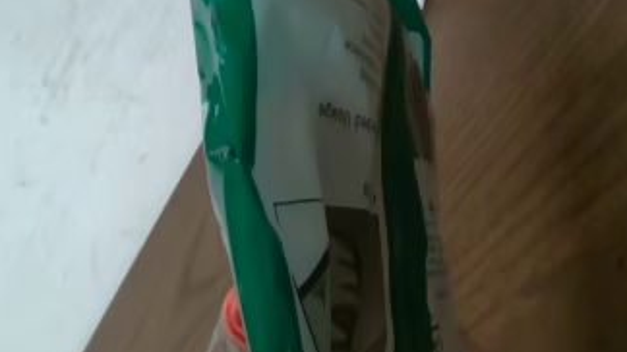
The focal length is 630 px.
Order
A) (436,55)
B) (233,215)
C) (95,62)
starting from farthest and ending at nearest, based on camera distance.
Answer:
(95,62)
(436,55)
(233,215)

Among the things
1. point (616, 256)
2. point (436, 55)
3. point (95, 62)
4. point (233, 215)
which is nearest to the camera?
point (233, 215)

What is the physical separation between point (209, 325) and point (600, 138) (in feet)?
1.129

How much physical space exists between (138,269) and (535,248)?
43.4 centimetres

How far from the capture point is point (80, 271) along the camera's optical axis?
64.5cm

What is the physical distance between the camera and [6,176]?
1.820ft

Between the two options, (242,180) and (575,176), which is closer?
(242,180)

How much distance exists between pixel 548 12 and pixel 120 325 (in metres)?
0.503

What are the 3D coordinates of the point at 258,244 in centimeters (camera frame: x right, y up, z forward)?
(-0.7, -0.9, 8.2)

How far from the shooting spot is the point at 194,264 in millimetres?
567

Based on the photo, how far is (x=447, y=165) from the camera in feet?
1.266

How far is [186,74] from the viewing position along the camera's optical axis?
0.573m

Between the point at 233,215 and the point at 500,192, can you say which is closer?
the point at 233,215

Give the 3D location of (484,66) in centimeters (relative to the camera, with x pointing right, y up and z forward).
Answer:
(10.4, 6.6, 38.4)

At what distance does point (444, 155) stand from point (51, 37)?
329mm

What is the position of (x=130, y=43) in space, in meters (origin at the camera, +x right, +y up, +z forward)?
(-0.156, 0.113, 0.535)

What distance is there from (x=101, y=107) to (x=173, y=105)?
6.4 centimetres

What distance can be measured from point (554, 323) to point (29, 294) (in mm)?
526

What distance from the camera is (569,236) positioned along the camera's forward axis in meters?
0.321

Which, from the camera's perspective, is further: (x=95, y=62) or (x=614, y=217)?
(x=95, y=62)

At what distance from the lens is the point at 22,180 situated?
1.849 feet

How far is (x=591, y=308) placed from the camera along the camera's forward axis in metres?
0.304

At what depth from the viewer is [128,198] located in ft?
2.032
